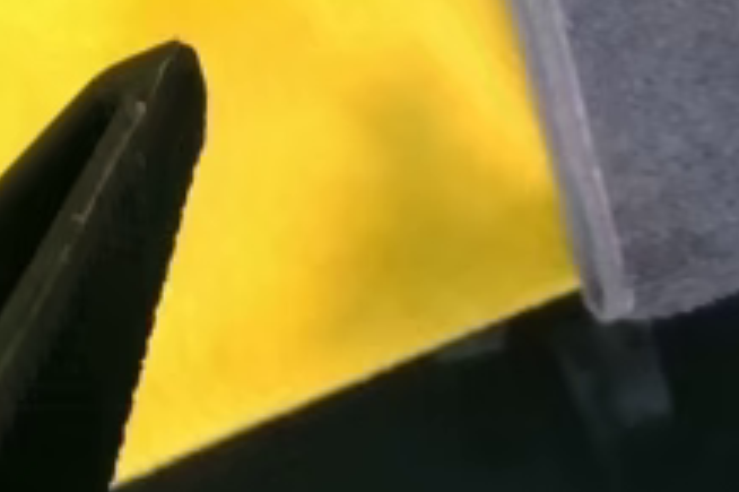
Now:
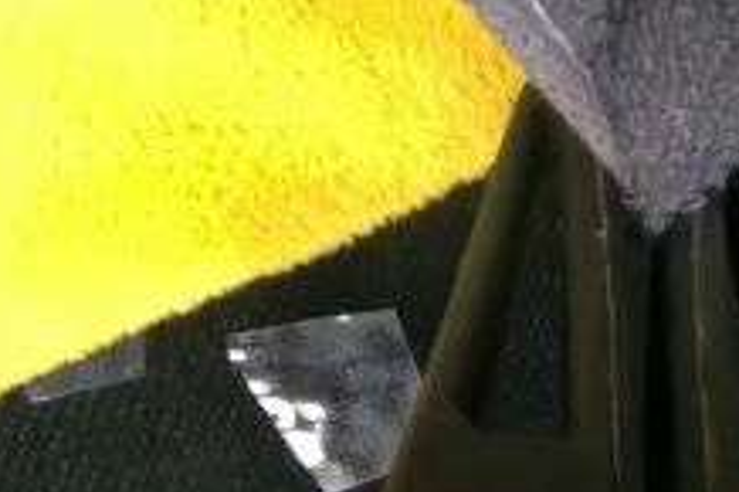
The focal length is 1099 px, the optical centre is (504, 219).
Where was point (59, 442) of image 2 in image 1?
[462, 381]
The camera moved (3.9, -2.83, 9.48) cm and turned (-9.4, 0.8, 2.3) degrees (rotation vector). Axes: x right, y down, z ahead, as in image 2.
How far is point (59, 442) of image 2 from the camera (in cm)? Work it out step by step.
Same point in image 1: (462, 381)
Lens distortion: small
Without the rotation = (462, 381) rotated by (9.4, -0.8, -2.3) degrees = (450, 201)
Shift in x = 450 - 59 = 391 px
Pixels from centre = 450 - 504 = -54 px
Depth = (focal length * move right - pixels from centre * move ahead) / shift = (1099 * 3.9 - (-54) * 9.48) / 391 = (4286.1 - (-511.92)) / 391 = 4798.02 / 391 = 12.3 cm
